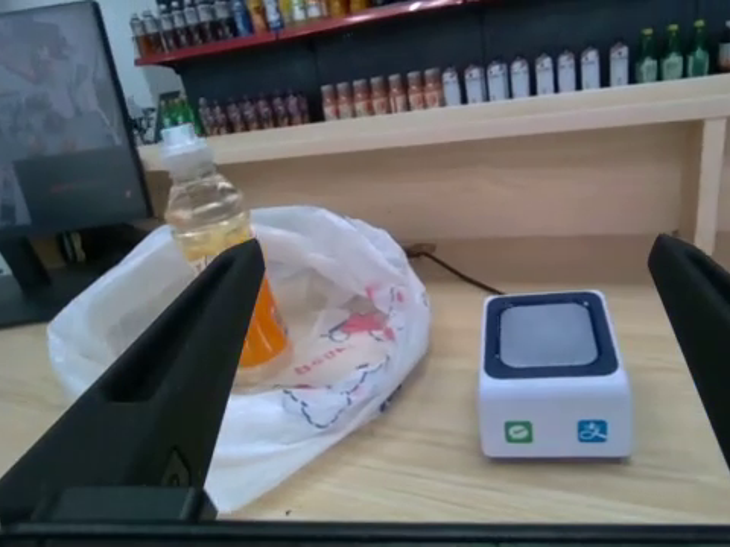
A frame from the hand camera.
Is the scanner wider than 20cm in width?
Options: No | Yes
No
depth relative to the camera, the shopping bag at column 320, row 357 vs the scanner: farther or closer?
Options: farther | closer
farther
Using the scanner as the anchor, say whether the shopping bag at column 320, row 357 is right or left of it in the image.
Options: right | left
left
